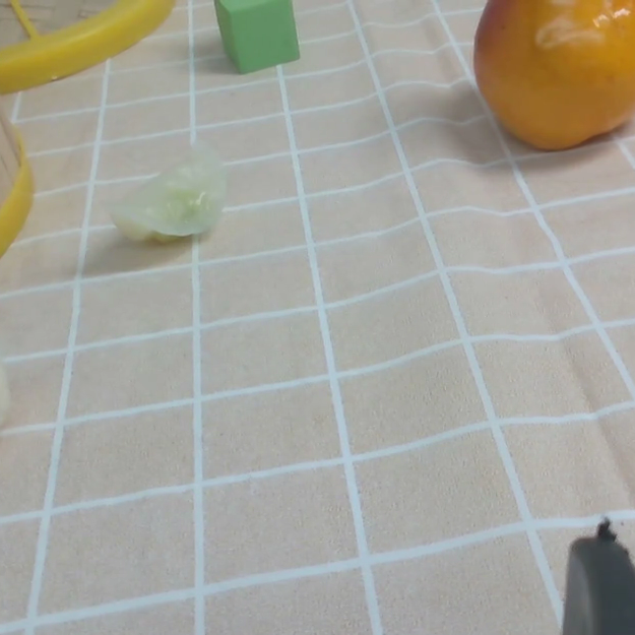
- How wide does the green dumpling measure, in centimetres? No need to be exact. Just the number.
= 3
